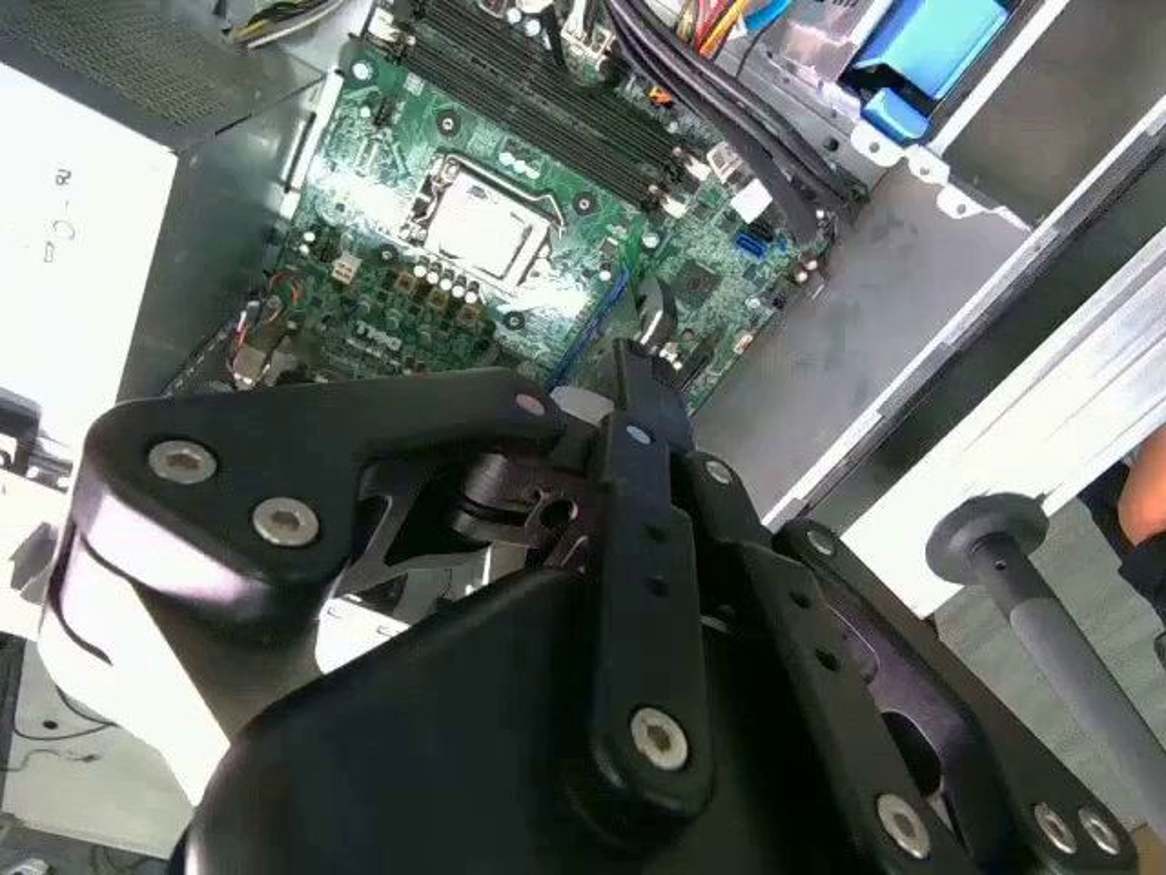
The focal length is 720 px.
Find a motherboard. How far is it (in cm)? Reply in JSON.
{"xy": [496, 201], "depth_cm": 35.4}
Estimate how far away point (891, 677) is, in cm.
10.6
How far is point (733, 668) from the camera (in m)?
0.089
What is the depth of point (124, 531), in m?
0.067
